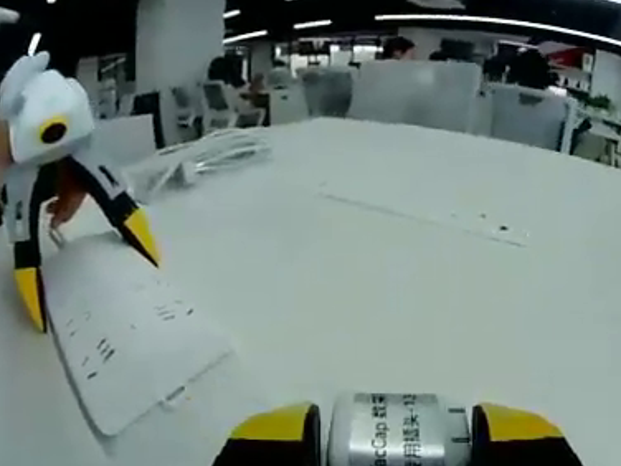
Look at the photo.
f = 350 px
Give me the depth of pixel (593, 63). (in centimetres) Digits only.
326.2
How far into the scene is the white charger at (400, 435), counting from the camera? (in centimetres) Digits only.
9.5
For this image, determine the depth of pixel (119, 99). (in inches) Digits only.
180.4
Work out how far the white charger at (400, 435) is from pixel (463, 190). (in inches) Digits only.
14.4
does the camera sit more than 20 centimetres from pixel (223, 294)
Yes.
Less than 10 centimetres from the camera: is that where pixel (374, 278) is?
No.
